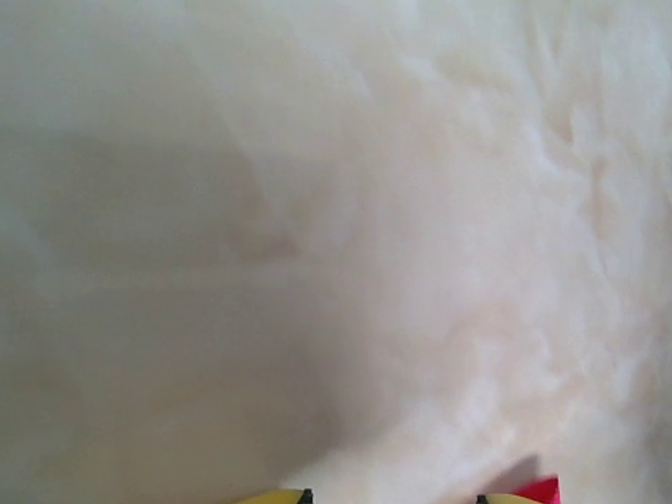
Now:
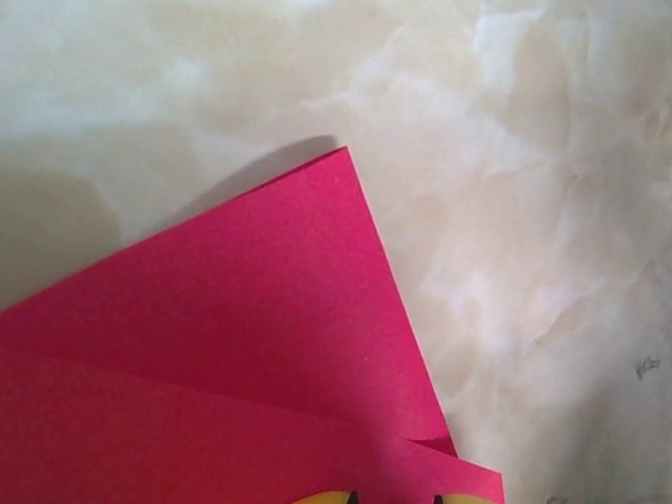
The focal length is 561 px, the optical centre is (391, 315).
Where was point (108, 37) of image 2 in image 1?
[484, 430]
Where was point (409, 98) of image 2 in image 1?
[583, 420]
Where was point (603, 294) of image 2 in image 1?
out of view
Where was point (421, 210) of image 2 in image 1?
[580, 481]
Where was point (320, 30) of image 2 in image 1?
[554, 398]
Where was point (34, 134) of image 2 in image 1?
[454, 482]
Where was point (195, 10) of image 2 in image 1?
[513, 406]
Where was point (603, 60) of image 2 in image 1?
out of view
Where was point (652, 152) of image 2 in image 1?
out of view
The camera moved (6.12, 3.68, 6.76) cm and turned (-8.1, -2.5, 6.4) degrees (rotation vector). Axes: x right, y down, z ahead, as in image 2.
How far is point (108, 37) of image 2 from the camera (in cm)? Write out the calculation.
In image 1: (484, 430)
Lens distortion: small
Corrected for the turn = (484, 430) rotated by (8.1, 2.5, -6.4) degrees = (515, 338)
Parallax in x = 515 - 108 = 407 px
Pixels from centre = 515 - 391 = 124 px
Depth = (focal length · move right - pixels from centre · move ahead) / parallax = (561 · 6.12 - 124 · 6.76) / 407 = (3433.32 - 838.24) / 407 = 2595.08 / 407 = 6.4 cm
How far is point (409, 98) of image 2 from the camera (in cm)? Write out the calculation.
In image 1: (583, 420)
Lens distortion: small
Corrected for the turn = (583, 420) rotated by (8.1, 2.5, -6.4) degrees = (614, 317)
Parallax in y = 317 - 98 = 219 px
Pixels from centre = 317 - 315 = 2 px
Depth = (focal length · move down - pixels from centre · move ahead) / parallax = (561 · 3.68 - 2 · 6.76) / 219 = (2064.48 - 13.52) / 219 = 2050.96 / 219 = 9.4 cm
